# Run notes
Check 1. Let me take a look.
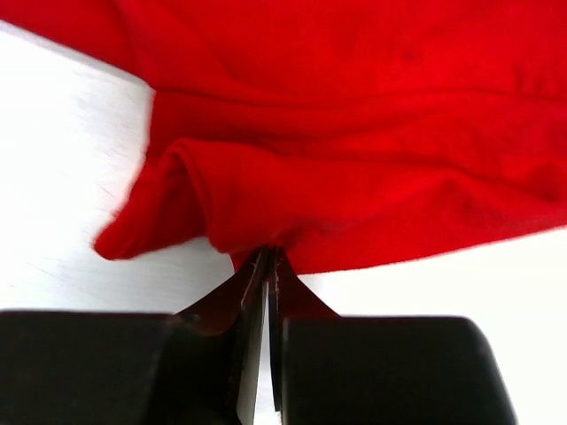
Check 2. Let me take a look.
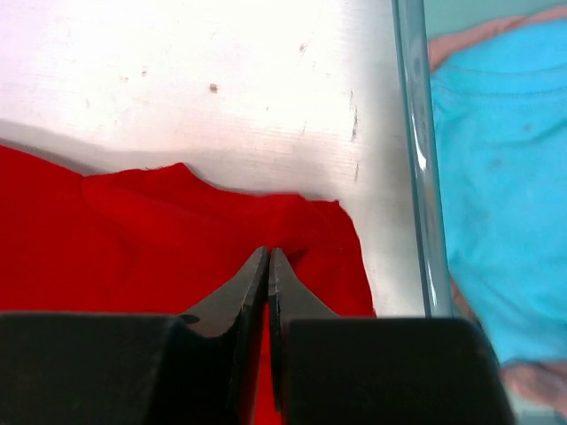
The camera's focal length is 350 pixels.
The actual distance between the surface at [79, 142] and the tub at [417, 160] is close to 259 mm.
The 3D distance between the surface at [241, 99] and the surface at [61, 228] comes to 178 mm.
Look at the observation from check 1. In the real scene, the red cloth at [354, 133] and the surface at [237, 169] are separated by 47 mm, point to point.
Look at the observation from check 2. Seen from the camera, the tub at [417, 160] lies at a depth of 187 mm.
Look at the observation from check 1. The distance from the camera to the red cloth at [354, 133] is 135 mm.
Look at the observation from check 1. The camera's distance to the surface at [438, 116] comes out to 136 mm.
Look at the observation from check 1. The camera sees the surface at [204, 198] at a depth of 130 mm.
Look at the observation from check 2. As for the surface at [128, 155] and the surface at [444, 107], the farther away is the surface at [128, 155].
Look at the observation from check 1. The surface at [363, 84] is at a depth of 130 mm.
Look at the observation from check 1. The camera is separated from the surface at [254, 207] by 134 mm.
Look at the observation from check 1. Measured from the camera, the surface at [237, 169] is 129 mm away.
